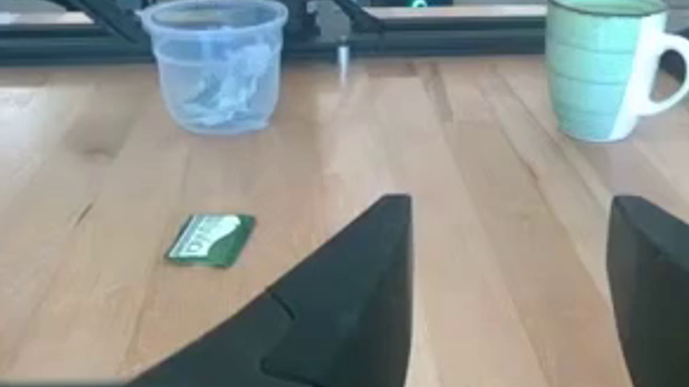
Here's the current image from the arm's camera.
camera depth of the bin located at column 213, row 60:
56.8 centimetres
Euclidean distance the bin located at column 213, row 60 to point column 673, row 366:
51.6 centimetres
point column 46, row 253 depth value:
45.8 centimetres
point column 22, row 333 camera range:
39.3 centimetres
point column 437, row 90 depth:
67.6 centimetres
